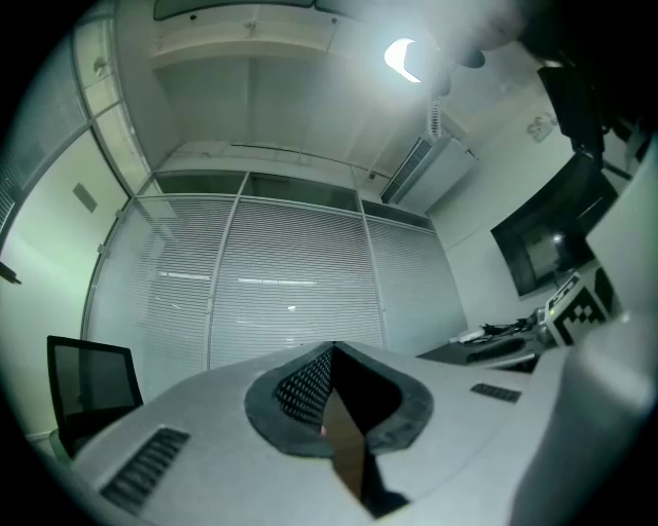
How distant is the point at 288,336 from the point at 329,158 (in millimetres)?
2313

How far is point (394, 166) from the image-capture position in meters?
2.176

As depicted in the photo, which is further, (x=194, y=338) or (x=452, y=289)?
(x=452, y=289)

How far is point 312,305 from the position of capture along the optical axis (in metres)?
1.104

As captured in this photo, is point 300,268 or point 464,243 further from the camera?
point 464,243

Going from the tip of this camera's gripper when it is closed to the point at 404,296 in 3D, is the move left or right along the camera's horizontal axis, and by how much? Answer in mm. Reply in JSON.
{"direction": "right", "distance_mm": 692}

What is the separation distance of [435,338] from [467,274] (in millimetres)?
949

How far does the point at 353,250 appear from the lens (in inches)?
56.70

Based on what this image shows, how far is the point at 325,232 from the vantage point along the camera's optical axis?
1.421m

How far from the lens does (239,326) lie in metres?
0.885

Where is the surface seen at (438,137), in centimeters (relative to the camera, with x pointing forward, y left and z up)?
(106.1, -102.0, 121.7)

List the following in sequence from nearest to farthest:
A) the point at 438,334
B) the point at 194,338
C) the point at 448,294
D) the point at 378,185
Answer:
1. the point at 194,338
2. the point at 438,334
3. the point at 448,294
4. the point at 378,185

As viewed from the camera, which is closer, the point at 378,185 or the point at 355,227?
the point at 355,227

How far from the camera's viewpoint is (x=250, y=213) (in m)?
1.257

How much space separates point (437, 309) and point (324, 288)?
4.166 ft

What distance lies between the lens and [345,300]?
3.962 feet

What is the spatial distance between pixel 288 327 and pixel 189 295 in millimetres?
733

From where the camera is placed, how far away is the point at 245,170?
4.768 ft

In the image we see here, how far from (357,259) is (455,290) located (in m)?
1.463

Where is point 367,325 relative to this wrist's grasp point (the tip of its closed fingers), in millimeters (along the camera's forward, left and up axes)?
(1065, -276, -437)

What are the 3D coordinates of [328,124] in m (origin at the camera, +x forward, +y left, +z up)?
(1.595, 0.044, 1.785)

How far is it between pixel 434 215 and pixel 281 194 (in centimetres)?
224.6

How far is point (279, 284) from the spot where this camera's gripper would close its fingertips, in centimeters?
106.3

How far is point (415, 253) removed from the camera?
1.713 m

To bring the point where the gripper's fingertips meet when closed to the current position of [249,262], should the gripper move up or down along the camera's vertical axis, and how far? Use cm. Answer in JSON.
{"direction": "up", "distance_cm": 6.4}

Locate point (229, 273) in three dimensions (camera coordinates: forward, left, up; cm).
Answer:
(100.1, 73.6, -7.2)

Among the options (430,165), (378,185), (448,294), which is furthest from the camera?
(378,185)
